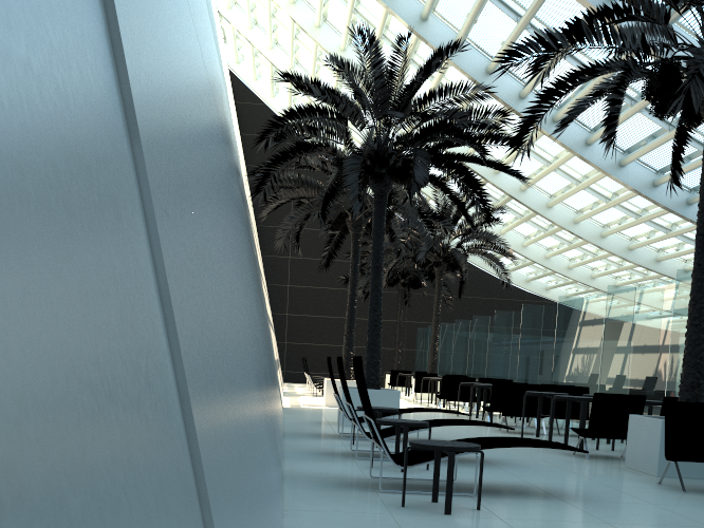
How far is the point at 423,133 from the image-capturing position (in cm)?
1607

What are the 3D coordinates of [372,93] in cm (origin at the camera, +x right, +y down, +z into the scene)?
(33, -263, 1564)

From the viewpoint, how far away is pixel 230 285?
4775mm

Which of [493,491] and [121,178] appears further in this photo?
[493,491]

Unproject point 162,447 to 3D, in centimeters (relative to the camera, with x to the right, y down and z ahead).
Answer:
(-31, 29, 148)

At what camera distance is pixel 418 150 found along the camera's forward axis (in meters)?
15.6

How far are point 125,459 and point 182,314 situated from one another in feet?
2.94

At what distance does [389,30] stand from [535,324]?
921 cm

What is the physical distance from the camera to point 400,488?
8.00 meters

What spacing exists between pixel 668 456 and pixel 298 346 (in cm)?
3190

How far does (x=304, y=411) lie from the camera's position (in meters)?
19.3

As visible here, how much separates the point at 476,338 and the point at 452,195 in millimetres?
10382

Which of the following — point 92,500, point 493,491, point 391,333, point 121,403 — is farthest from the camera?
point 391,333

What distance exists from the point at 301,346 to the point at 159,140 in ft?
127

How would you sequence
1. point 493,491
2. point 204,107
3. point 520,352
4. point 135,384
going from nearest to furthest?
point 135,384 → point 204,107 → point 493,491 → point 520,352

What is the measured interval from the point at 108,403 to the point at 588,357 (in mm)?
17863

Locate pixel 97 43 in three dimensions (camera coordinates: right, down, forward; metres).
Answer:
(-0.43, -0.37, 1.70)

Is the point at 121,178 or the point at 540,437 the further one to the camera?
the point at 540,437

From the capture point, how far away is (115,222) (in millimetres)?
1486

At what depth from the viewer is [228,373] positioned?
10.7 ft

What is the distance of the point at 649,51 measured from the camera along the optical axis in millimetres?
10508

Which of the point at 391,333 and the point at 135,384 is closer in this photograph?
the point at 135,384

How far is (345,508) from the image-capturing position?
22.0ft
